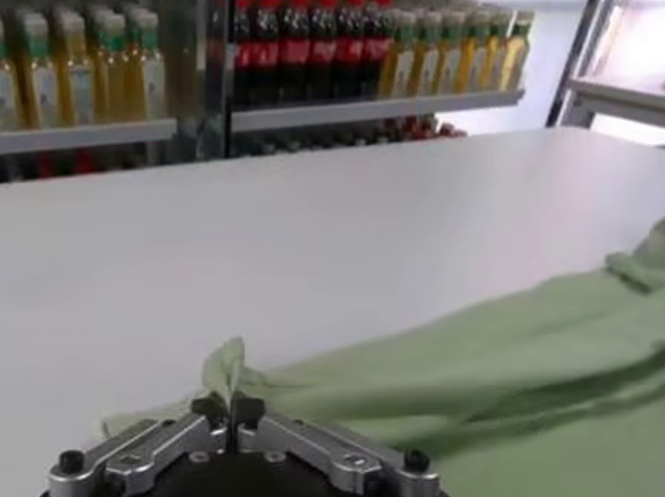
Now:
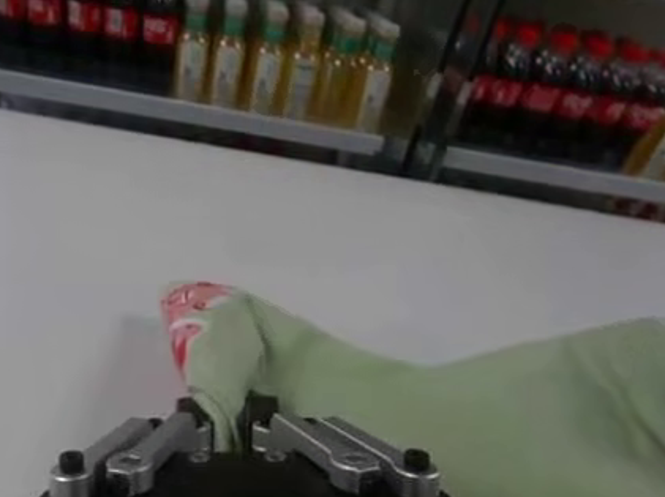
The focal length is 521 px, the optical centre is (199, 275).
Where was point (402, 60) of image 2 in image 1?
[171, 43]
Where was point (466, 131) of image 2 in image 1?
[246, 95]
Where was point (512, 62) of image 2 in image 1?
[263, 25]
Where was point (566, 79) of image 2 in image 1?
[309, 31]
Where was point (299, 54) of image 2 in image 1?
[71, 61]
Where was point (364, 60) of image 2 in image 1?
[136, 52]
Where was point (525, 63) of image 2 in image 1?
[274, 24]
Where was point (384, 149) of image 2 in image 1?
[179, 130]
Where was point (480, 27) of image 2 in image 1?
[223, 2]
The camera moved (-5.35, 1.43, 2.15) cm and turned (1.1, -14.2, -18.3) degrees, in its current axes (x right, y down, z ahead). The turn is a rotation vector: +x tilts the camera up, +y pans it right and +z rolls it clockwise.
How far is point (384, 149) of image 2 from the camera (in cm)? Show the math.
Match in image 1: (179, 130)
Lens distortion: small
With the camera's turn undone = (179, 130) rotated by (-1.1, 14.2, 18.3) degrees = (354, 158)
Disparity in x = 354 - 384 = -30 px
Pixels from centre = 354 - 199 = 155 px
Depth = (focal length * move right - pixels from centre * move ahead) / disparity = (521 * (-5.35) - 155 * 2.15) / (-30) = (-2787.35 - 333.25) / (-30) = -3120.6 / (-30) = 104.0 cm
